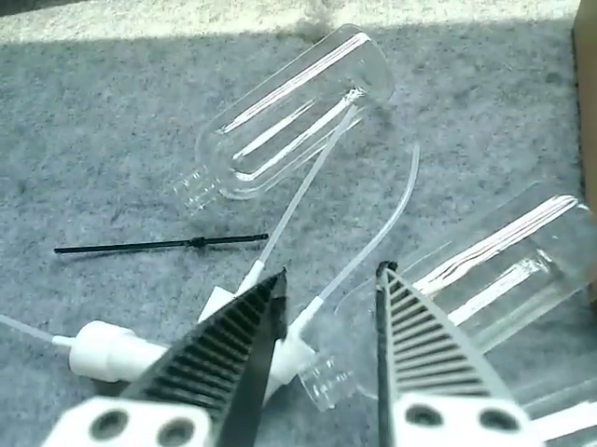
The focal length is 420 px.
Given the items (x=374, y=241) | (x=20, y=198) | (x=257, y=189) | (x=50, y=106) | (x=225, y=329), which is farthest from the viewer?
(x=50, y=106)

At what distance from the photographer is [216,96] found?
0.242 meters

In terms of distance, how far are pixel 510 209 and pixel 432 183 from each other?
34mm

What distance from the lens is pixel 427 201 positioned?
0.621 feet

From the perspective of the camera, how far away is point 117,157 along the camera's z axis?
0.236 meters

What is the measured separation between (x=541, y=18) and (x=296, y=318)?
0.201 meters

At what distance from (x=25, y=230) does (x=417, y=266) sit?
20.3 cm

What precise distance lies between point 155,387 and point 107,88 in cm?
22.8

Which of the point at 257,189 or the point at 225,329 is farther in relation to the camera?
the point at 257,189

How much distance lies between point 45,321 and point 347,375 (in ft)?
0.474

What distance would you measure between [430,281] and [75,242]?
175 millimetres

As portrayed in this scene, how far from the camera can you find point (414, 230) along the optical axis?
18.5 centimetres

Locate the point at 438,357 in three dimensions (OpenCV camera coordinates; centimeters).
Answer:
(3.1, 3.0, 9.3)

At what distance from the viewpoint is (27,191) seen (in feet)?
0.782

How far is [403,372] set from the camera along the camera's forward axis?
0.089m

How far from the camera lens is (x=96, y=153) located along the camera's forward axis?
24.1 cm

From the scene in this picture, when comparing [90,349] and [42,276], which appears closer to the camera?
[90,349]

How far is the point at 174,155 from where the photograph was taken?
9.02 inches

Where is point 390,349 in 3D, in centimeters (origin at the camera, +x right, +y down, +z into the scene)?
(2.1, 2.9, 9.8)

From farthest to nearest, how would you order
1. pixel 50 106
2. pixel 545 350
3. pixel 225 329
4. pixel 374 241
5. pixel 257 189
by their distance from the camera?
pixel 50 106 → pixel 257 189 → pixel 374 241 → pixel 545 350 → pixel 225 329

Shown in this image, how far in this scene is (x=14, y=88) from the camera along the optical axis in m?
0.280

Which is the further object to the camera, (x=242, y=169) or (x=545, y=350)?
(x=242, y=169)

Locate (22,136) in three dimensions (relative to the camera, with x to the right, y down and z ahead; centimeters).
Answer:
(-16.9, -5.3, 25.8)
